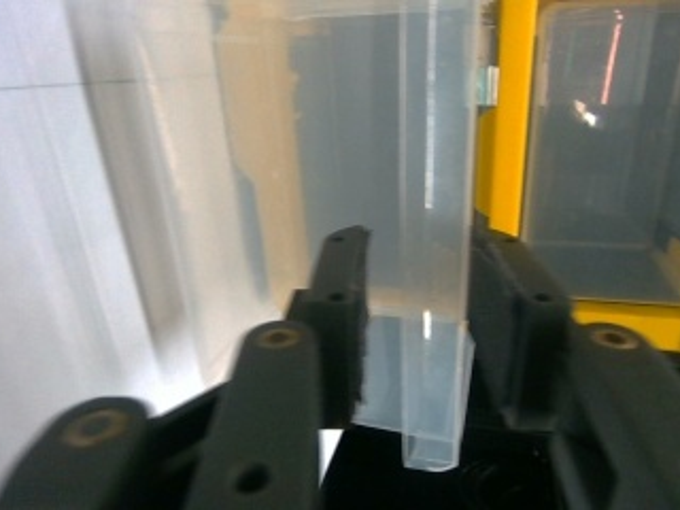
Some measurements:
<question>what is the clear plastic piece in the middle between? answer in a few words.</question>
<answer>the dark gripper's fingers</answer>
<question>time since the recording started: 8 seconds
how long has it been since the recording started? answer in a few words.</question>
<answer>8 seconds</answer>
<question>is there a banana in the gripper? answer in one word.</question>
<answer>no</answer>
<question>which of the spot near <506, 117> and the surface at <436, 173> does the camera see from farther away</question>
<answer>the spot near <506, 117></answer>
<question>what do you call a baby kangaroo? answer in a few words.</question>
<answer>a joey</answer>
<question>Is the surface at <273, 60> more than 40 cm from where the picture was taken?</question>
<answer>no</answer>
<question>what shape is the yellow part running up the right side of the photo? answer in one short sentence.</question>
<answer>it's a long, straight bar.</answer>
